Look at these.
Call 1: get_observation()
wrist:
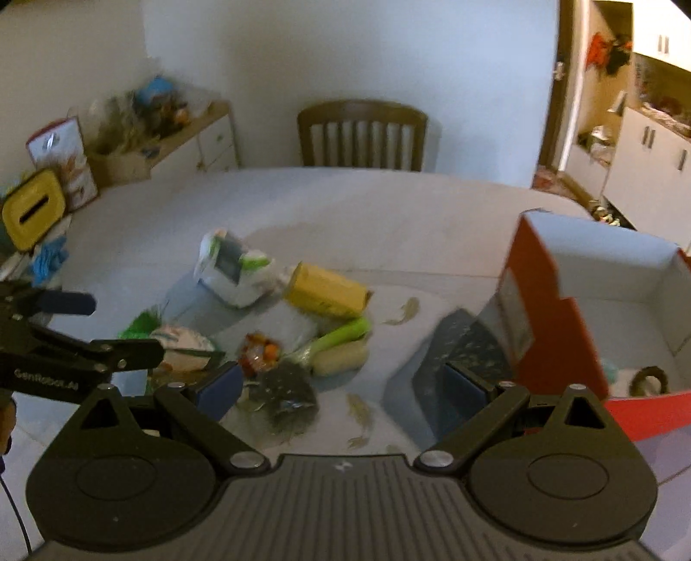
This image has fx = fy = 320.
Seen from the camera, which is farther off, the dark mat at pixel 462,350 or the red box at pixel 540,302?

The dark mat

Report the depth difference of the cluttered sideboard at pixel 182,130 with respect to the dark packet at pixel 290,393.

Roughly 64.5 centimeters

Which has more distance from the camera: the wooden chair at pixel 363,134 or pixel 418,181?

The wooden chair at pixel 363,134

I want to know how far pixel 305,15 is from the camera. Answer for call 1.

Roughly 83.2 centimeters

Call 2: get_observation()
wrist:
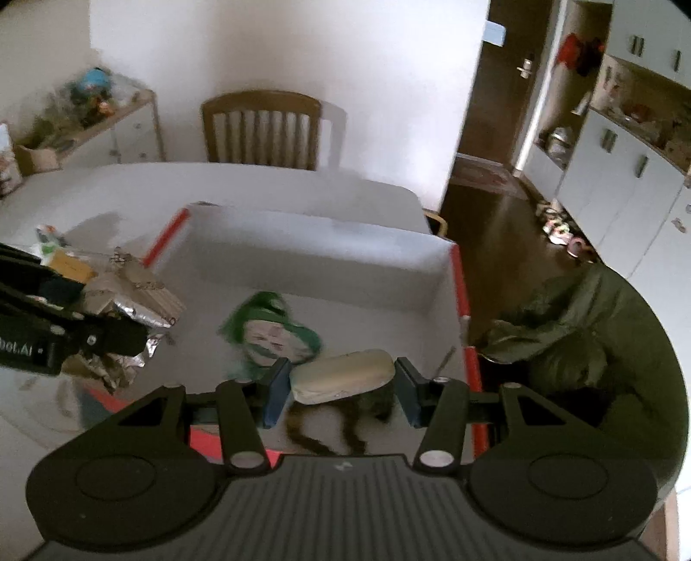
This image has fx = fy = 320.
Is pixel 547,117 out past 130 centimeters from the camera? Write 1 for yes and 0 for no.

1

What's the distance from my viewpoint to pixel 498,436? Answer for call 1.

Roughly 6.7 centimeters

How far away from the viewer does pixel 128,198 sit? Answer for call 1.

Roughly 58.0 centimeters

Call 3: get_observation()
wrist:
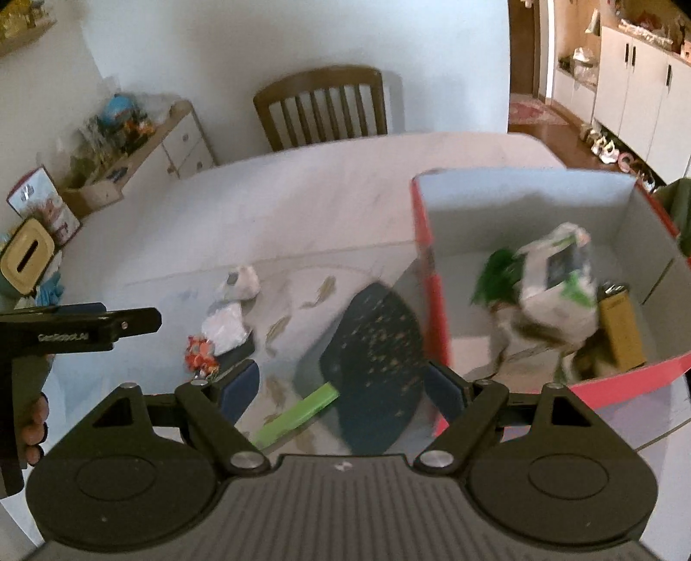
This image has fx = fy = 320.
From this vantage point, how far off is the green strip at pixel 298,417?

Roughly 26.3 centimeters

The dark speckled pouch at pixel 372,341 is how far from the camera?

Roughly 31.0 centimeters

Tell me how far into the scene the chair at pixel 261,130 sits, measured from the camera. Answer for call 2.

Roughly 108.6 centimeters

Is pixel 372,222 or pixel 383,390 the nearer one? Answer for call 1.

Pixel 383,390

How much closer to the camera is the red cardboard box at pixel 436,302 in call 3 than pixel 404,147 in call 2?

99.2 centimeters

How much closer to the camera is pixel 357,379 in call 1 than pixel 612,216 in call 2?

113.6 centimeters

